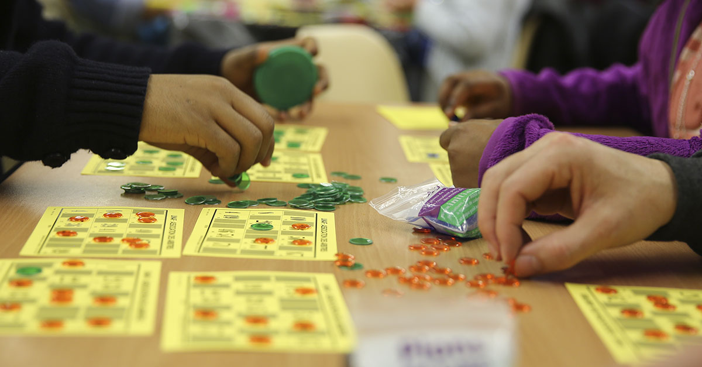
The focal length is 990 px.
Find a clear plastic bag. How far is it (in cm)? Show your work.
Location: (433, 208)
Edges: (372, 199), (477, 213)
Span in the image = √((477 − 372)² + (213 − 199)²) = 106 px
Physical span ≈ 9.5 cm
Depth = focal length × physical span / span in the image = 990 × 9.5 / 106 = 88.7 cm
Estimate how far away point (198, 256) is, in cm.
81.8
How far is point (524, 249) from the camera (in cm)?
80.6
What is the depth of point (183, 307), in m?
0.732
